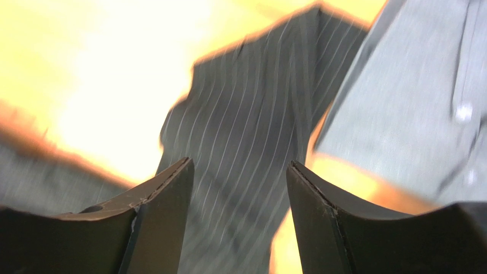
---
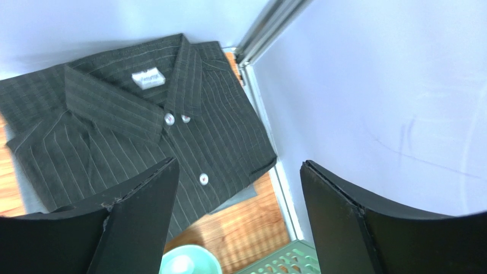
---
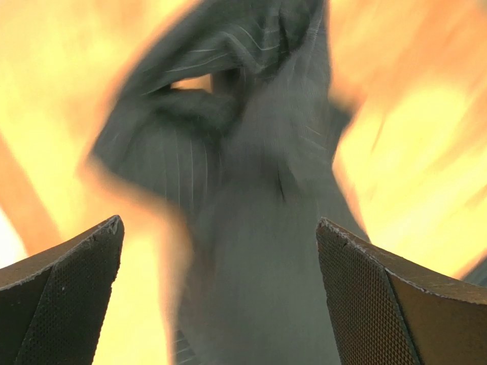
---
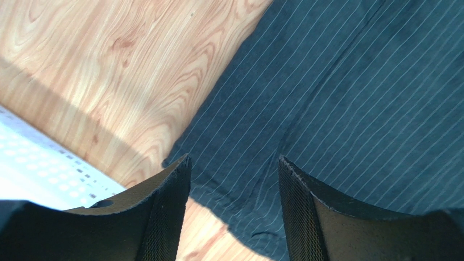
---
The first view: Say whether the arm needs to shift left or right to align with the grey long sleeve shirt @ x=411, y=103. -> Right.
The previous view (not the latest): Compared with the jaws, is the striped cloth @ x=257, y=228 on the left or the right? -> Right, that's it.
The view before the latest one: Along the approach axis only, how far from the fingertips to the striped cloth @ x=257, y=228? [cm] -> 13.6 cm more.
